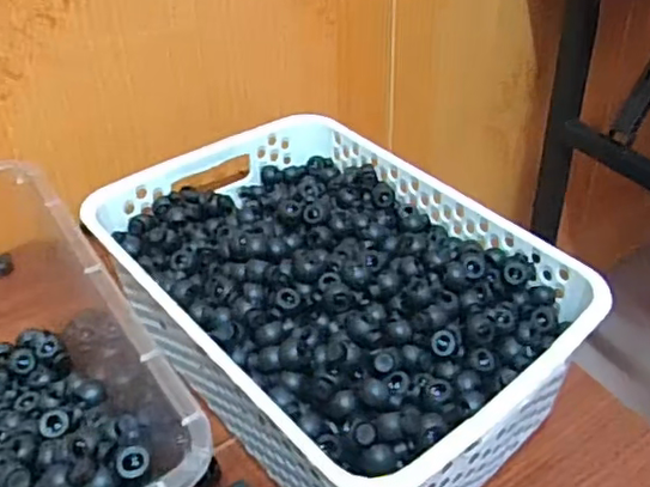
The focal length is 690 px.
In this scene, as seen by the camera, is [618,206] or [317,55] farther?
[618,206]

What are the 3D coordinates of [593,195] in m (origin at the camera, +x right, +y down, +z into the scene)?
(0.460, -0.081, 1.137)

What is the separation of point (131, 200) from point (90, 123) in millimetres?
134

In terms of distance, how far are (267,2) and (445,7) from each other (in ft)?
0.72

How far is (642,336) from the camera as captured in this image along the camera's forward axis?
1.22 metres

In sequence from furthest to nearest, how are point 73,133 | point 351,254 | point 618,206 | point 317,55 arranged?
point 618,206 > point 317,55 > point 73,133 > point 351,254

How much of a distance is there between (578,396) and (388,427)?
0.19 m

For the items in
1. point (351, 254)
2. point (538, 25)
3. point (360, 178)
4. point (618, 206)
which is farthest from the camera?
point (618, 206)

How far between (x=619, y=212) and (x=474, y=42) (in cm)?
50.9

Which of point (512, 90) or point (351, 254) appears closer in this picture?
point (351, 254)

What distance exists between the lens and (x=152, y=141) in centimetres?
64.1

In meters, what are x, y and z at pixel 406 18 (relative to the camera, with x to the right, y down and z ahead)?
(0.088, -0.243, 0.720)

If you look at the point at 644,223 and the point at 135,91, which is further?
the point at 644,223

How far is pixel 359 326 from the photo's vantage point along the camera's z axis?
396 mm

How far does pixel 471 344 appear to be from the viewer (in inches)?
15.73

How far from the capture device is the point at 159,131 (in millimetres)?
639

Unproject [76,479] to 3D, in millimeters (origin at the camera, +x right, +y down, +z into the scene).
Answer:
(-110, 105, 348)

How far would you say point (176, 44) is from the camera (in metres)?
0.61

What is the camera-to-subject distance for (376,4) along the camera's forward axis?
27.22 inches

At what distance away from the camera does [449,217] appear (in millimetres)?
493

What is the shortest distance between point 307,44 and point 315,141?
0.15m

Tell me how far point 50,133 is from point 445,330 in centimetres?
38.0

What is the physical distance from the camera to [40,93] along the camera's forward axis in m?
0.58
